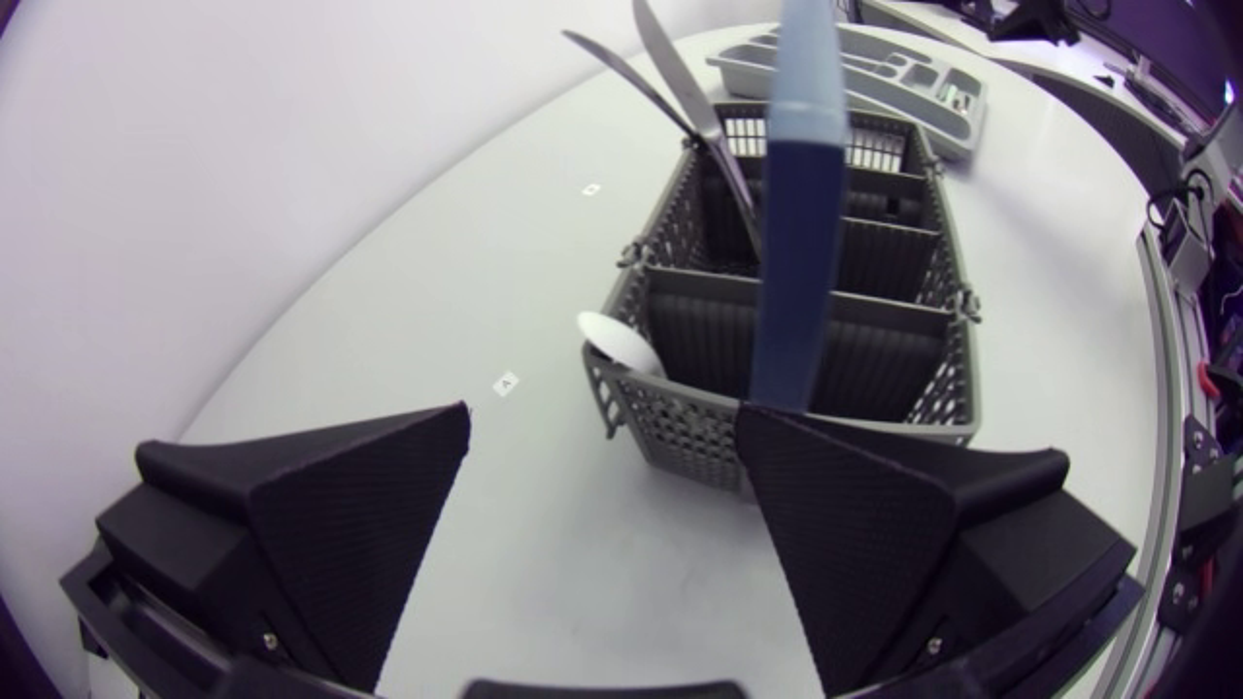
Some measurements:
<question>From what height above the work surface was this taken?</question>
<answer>24.7 cm.</answer>
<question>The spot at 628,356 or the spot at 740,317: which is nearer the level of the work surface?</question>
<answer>The spot at 740,317.</answer>
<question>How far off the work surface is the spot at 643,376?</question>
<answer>11.1 cm.</answer>
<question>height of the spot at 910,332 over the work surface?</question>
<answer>9.5 cm.</answer>
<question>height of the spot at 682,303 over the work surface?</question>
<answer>8.9 cm.</answer>
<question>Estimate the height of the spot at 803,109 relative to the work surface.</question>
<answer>20.9 cm.</answer>
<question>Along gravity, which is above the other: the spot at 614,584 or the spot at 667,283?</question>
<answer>The spot at 667,283.</answer>
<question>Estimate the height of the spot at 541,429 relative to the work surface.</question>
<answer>0.0 cm.</answer>
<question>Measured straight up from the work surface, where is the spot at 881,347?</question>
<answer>9.0 cm.</answer>
